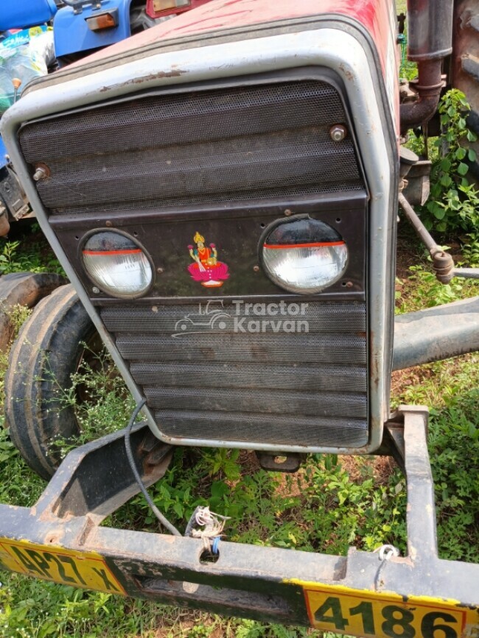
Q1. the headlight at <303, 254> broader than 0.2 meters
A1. No.

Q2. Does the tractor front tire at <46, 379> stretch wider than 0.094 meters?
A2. Yes.

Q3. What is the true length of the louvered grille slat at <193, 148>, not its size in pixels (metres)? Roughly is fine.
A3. It's 0.5 meters long.

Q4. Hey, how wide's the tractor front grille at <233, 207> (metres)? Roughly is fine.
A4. Something like 0.5 meters.

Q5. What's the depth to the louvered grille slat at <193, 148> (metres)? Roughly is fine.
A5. Somewhere near 1.3 meters.

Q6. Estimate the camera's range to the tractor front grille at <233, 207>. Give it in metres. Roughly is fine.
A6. It's roughly 1.3 meters from the lens.

